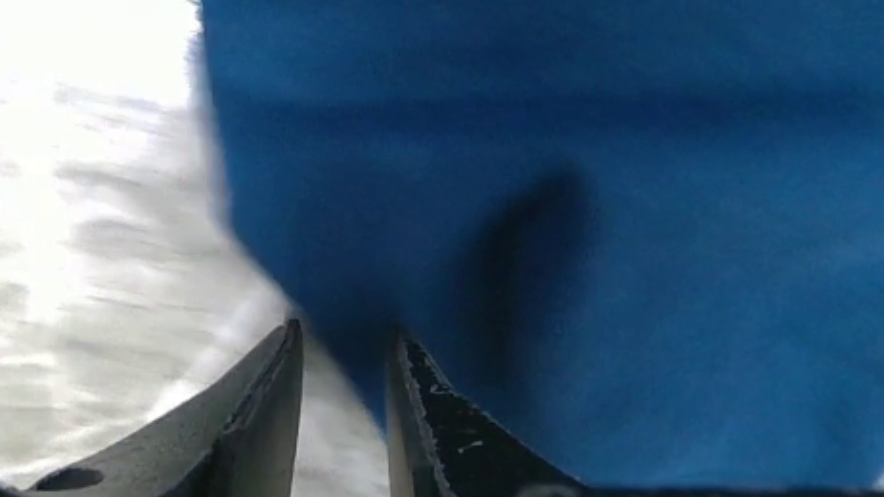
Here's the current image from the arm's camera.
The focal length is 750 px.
if the hand moves 4 cm straight ahead, does it still fall short of the blue t-shirt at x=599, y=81
Reply YES or NO.
NO
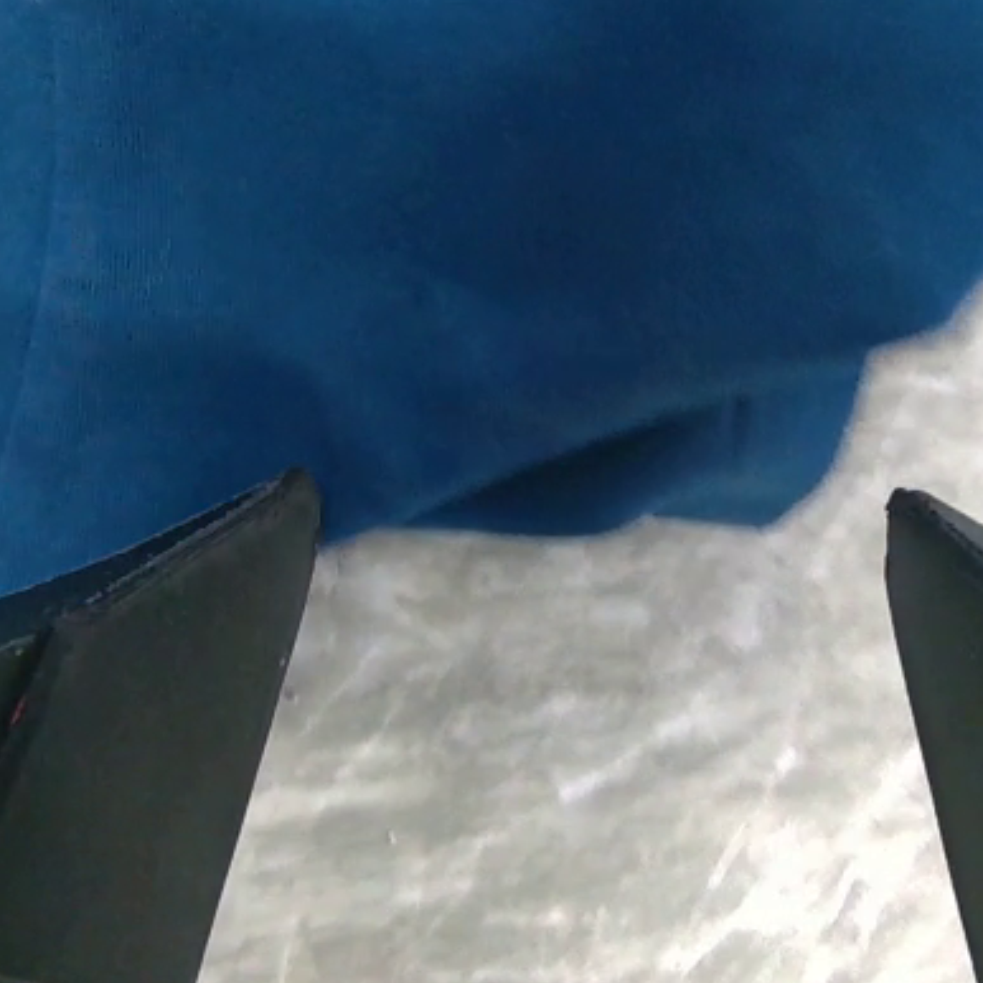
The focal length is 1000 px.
if the hand moves 2 cm straight ahead, does it still fall short of the cloth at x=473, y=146
Reply YES or NO.
YES
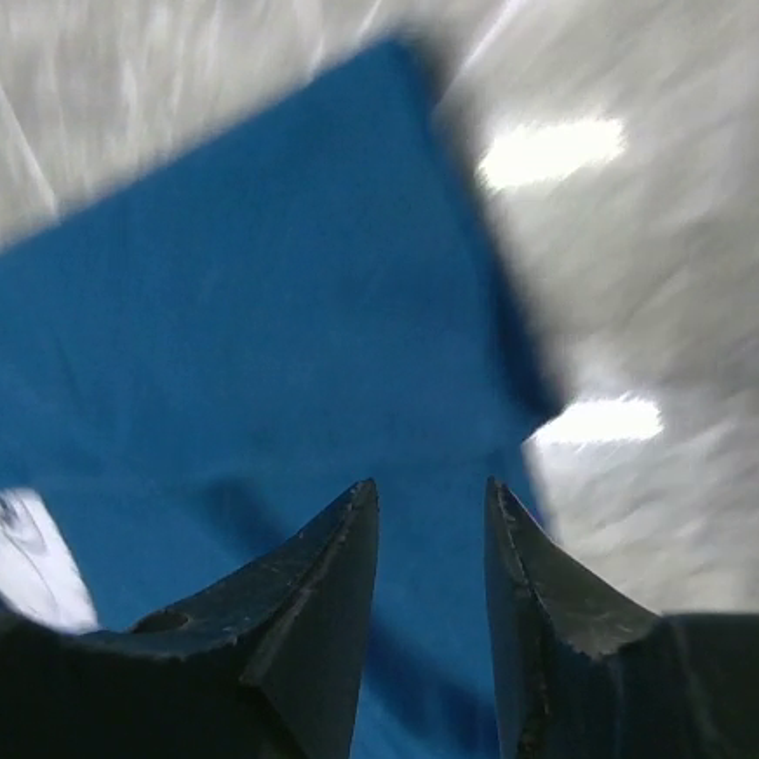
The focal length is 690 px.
if the hand moves 10 cm straight ahead, does it still fall short of the blue cloth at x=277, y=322
Reply YES or NO.
NO
